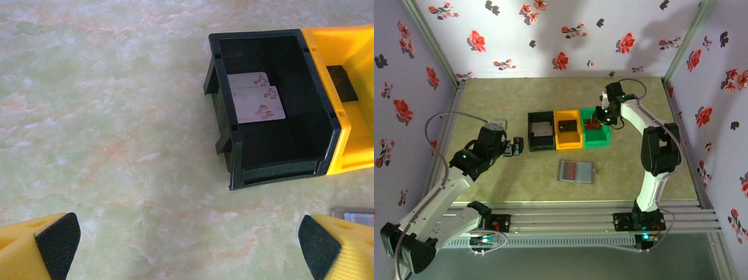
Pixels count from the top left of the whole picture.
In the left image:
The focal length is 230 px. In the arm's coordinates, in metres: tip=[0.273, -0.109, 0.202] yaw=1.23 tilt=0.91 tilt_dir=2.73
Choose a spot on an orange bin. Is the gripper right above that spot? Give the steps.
Orange bin: at (350, 157)
Where the gripper would land: (175, 227)
Offset right in the image ≈ 0.204 m
Offset up in the image ≈ 0.078 m
Image right, in the arm's axes = (cos(yaw), sin(yaw)) = (cos(1.23), sin(1.23)) = (0.334, 0.942)
Image up, in the arm's axes = (-sin(yaw), cos(yaw)) = (-0.942, 0.334)
Move = offset right × image right + offset up × image up = 0.204 × (0.334, 0.942) + 0.078 × (-0.942, 0.334) = (-0.005, 0.218) m
Goal = tip + move = (0.273, -0.109) + (-0.005, 0.218) = (0.268, 0.109) m
Distance to move = √((-0.005)² + 0.218²) = 0.218 m
Lined up (within 0.02 m)? 0.218 ≥ 0.02, so no
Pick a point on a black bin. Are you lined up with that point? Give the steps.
Black bin: at (275, 169)
Where the gripper would land: (175, 227)
Offset right in the image ≈ 0.109 m
Offset up in the image ≈ 0.061 m
Image right, in the arm's axes = (cos(yaw), sin(yaw)) = (cos(1.23), sin(1.23)) = (0.334, 0.942)
Image up, in the arm's axes = (-sin(yaw), cos(yaw)) = (-0.942, 0.334)
Move = offset right × image right + offset up × image up = 0.109 × (0.334, 0.942) + 0.061 × (-0.942, 0.334) = (-0.021, 0.123) m
Goal = tip + move = (0.273, -0.109) + (-0.021, 0.123) = (0.252, 0.014) m
Distance to move = √((-0.021)² + 0.123²) = 0.125 m
Lined up (within 0.02 m)? 0.125 ≥ 0.02, so no
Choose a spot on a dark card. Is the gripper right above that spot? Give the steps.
Dark card: at (342, 81)
Where the gripper would land: (175, 227)
Offset right in the image ≈ 0.249 m
Offset up in the image ≈ 0.211 m
Image right, in the arm's axes = (cos(yaw), sin(yaw)) = (cos(1.23), sin(1.23)) = (0.334, 0.942)
Image up, in the arm's axes = (-sin(yaw), cos(yaw)) = (-0.942, 0.334)
Move = offset right × image right + offset up × image up = 0.249 × (0.334, 0.942) + 0.211 × (-0.942, 0.334) = (-0.116, 0.305) m
Goal = tip + move = (0.273, -0.109) + (-0.116, 0.305) = (0.157, 0.196) m
Distance to move = √((-0.116)² + 0.305²) = 0.326 m
Lined up (within 0.02 m)? 0.326 ≥ 0.02, so no
